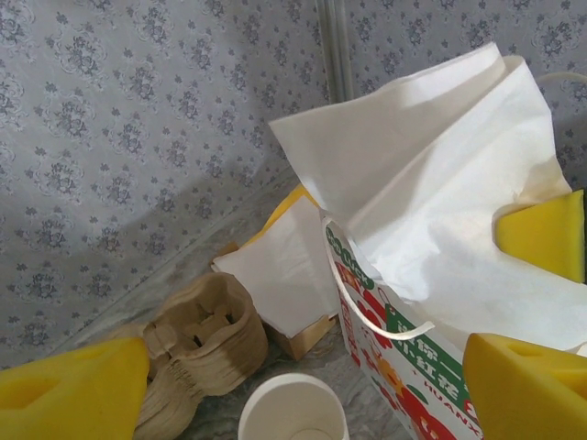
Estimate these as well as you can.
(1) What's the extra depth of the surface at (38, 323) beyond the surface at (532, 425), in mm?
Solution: 501 mm
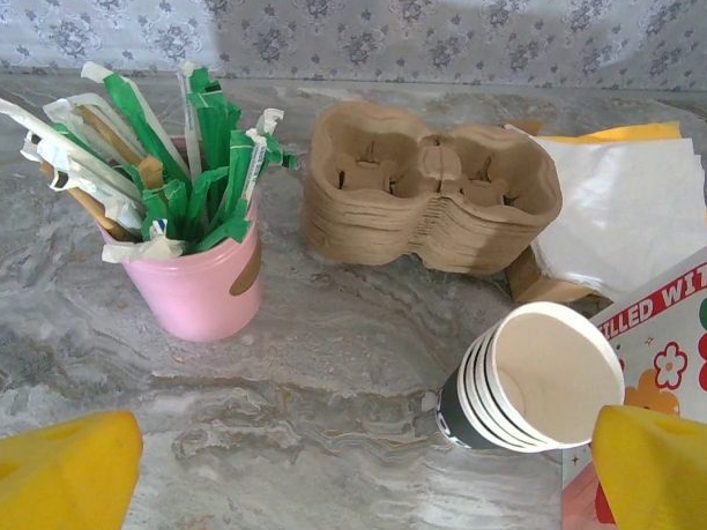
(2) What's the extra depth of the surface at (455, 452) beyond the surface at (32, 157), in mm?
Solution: 157 mm
